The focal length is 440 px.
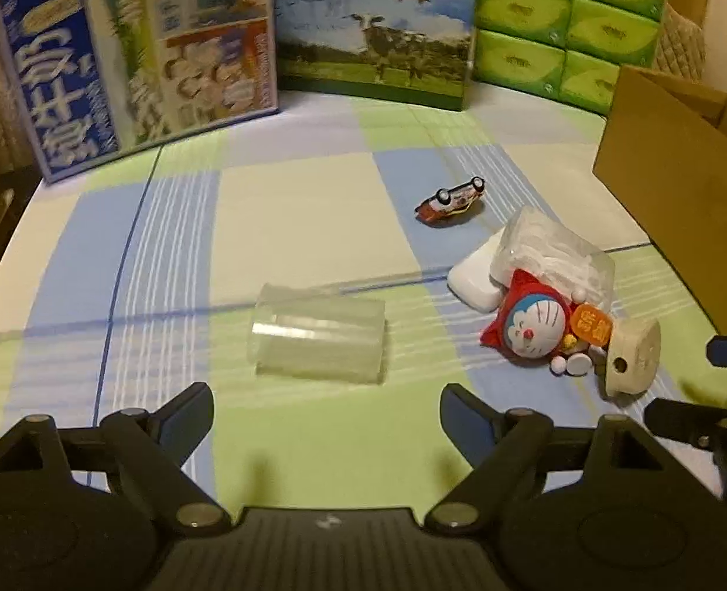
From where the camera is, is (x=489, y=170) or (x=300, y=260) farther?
(x=489, y=170)

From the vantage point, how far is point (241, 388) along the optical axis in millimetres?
235

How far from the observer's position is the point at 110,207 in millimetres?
341

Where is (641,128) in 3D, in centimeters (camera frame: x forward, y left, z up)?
(32.3, -26.1, 15.0)

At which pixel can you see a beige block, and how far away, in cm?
[632,357], 21.1 cm

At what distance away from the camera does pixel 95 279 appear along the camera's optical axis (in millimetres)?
284

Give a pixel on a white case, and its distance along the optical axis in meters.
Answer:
(474, 277), 0.285 meters

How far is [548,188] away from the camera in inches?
15.24

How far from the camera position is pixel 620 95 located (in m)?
0.338

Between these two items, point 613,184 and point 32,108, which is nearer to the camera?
point 32,108

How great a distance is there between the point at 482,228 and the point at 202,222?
225 millimetres

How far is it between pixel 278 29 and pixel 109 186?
27.7 centimetres

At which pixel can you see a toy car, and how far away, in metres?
(453, 200), 0.322 metres

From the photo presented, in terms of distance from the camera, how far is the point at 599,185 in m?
0.399

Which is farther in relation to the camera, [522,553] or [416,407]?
[416,407]

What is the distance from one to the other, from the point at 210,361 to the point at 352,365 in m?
0.085

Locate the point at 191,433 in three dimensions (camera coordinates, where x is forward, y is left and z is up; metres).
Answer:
(0.115, 0.049, -0.040)

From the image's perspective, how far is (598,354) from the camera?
25.4 cm

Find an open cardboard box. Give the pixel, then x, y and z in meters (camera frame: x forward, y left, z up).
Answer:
[691,176], at (0.275, -0.273, 0.094)

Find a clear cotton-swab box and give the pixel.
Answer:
(556,252)

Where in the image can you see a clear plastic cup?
(318, 338)

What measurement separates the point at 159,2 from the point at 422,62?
0.296 metres

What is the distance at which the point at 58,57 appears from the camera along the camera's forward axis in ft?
0.922
